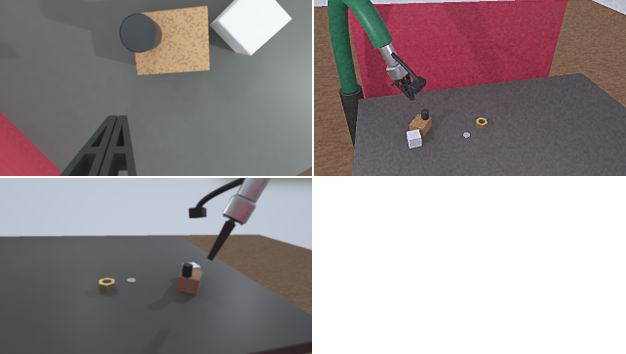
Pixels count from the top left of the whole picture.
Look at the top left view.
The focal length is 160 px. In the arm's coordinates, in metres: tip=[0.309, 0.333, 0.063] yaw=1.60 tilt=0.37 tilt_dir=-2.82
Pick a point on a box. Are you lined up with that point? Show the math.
Box: pixel (178, 43)
Going straight down, the gripper lands at: (150, 82)
Error right in the picture ≈ 0.032 m
Error up in the picture ≈ 0.045 m
Picture right, in the arm's axes = (cos(yaw), sin(yaw)) = (cos(1.60), sin(1.60)) = (-0.029, 1.000)
Picture up, in the arm's axes = (-sin(yaw), cos(yaw)) = (-1.000, -0.029)
Move = error right × picture right + error up × picture up = 0.032 × (-0.029, 1.000) + 0.045 × (-1.000, -0.029) = (-0.046, 0.031) m
New position = tip + move = (0.309, 0.333) + (-0.046, 0.031) = (0.263, 0.364) m
Length of the move = √((-0.046)² + 0.031²) = 0.055 m
Lined up (within 0.02 m)? 0.055 ≥ 0.02, so no
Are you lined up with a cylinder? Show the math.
Cylinder: pixel (140, 33)
Going straight down, the gripper lands at: (150, 82)
Error right in the picture ≈ 0.008 m (as if seen from straight overhead; perspective puts the point's pixel left of the landing spot)
Error up in the picture ≈ 0.052 m
Picture right, in the arm's axes = (cos(yaw), sin(yaw)) = (cos(1.60), sin(1.60)) = (-0.029, 1.000)
Picture up, in the arm's axes = (-sin(yaw), cos(yaw)) = (-1.000, -0.029)
Move = error right × picture right + error up × picture up = 0.008 × (-0.029, 1.000) + 0.052 × (-1.000, -0.029) = (-0.052, 0.006) m
New position = tip + move = (0.309, 0.333) + (-0.052, 0.006) = (0.257, 0.339) m
Length of the move = √((-0.052)² + 0.006²) = 0.052 m
Lined up (within 0.02 m)? 0.052 ≥ 0.02, so no
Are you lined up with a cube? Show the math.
Cube: pixel (250, 20)
Going straight down, the gripper lands at: (150, 82)
Error right in the picture ≈ 0.091 m
Error up in the picture ≈ 0.063 m
Picture right, in the arm's axes = (cos(yaw), sin(yaw)) = (cos(1.60), sin(1.60)) = (-0.029, 1.000)
Picture up, in the arm's axes = (-sin(yaw), cos(yaw)) = (-1.000, -0.029)
Move = error right × picture right + error up × picture up = 0.091 × (-0.029, 1.000) + 0.063 × (-1.000, -0.029) = (-0.066, 0.089) m
New position = tip + move = (0.309, 0.333) + (-0.066, 0.089) = (0.243, 0.422) m
Length of the move = √((-0.066)² + 0.089²) = 0.111 m
Lined up (within 0.02 m)? 0.111 ≥ 0.02, so no
